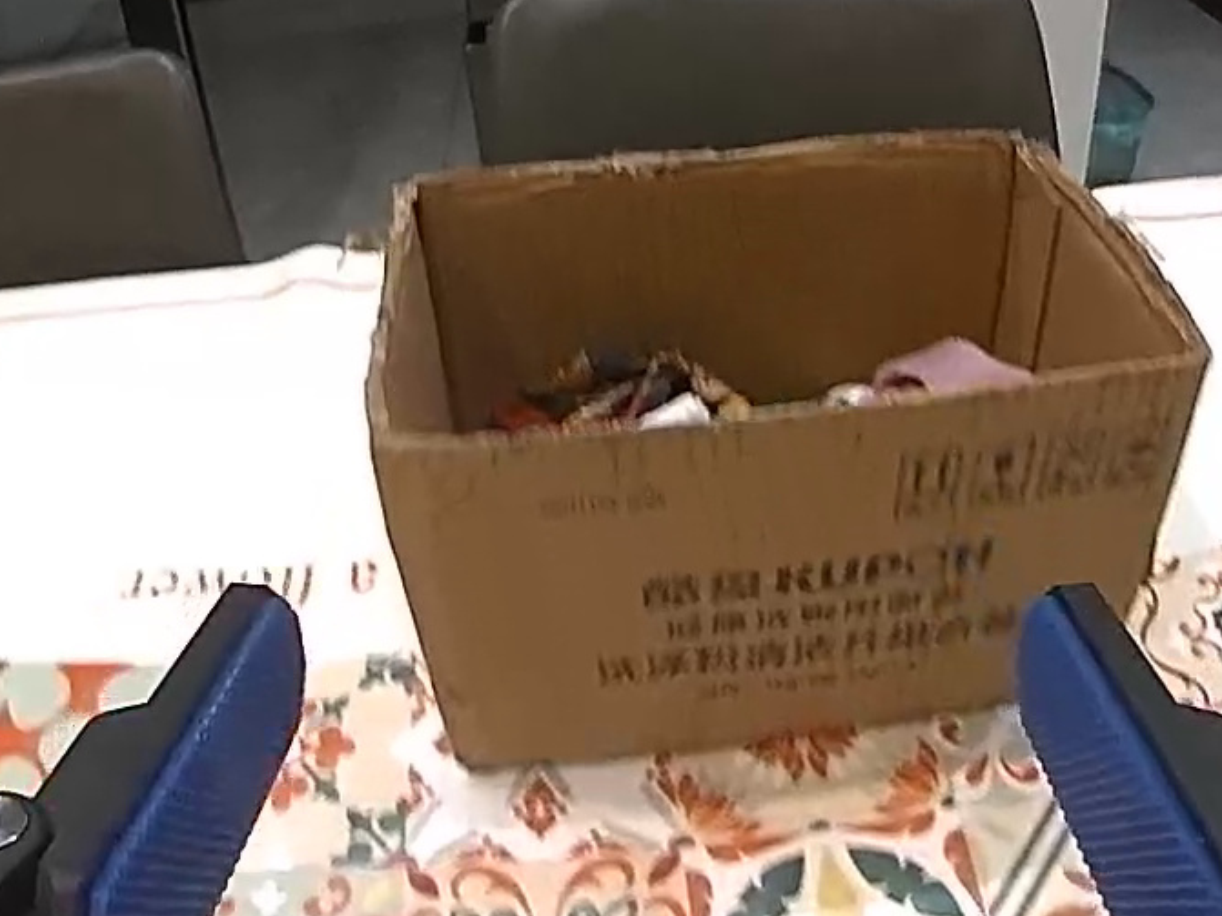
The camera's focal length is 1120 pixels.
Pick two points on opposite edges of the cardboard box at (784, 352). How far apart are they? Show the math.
Actual span ≈ 20.0 cm
Edge pixels: (767, 149), (816, 725)
Span in pixels = sqrt((816 - 767)^2 + (725 - 149)^2) = 578 px
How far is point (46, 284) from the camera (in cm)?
66.1
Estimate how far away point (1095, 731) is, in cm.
9.7
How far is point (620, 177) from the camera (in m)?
0.39
